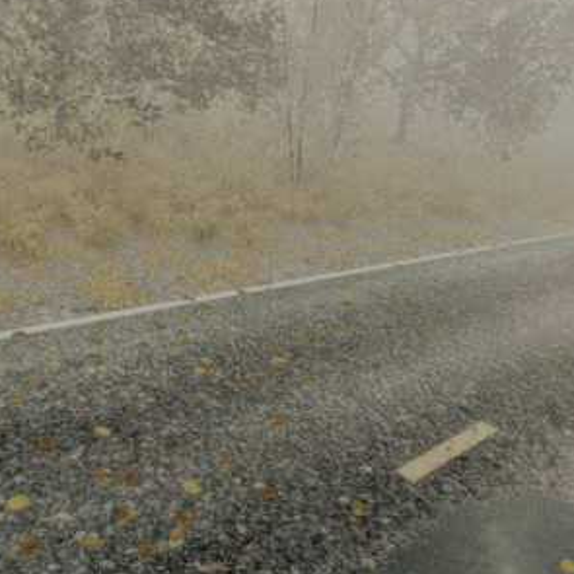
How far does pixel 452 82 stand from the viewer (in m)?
22.2

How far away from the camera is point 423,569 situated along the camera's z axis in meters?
3.96

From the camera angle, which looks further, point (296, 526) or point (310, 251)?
point (310, 251)

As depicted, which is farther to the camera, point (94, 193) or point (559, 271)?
point (559, 271)

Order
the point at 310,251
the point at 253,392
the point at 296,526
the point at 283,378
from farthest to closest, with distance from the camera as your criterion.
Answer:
the point at 310,251
the point at 283,378
the point at 253,392
the point at 296,526

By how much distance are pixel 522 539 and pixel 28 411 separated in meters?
3.86

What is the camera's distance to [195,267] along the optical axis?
9.23m

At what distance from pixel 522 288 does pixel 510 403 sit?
185 inches

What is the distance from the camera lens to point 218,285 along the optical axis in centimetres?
856

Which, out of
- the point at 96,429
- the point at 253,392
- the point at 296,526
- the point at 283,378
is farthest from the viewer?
the point at 283,378

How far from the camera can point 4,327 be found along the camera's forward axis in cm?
622

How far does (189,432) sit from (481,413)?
3024 mm

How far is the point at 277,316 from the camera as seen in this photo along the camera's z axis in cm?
761

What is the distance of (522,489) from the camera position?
16.8ft

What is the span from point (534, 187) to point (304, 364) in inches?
682

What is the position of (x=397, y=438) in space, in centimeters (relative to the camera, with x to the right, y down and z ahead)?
(96, 135, 542)

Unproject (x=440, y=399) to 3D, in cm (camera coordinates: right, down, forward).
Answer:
(152, 117, 630)

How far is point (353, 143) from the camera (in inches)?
586

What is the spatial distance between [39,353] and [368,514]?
10.9 feet

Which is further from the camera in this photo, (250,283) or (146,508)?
(250,283)

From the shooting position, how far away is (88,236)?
29.7 ft

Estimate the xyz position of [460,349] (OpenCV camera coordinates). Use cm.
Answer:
(206, 80, 770)

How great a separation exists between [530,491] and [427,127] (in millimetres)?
33498
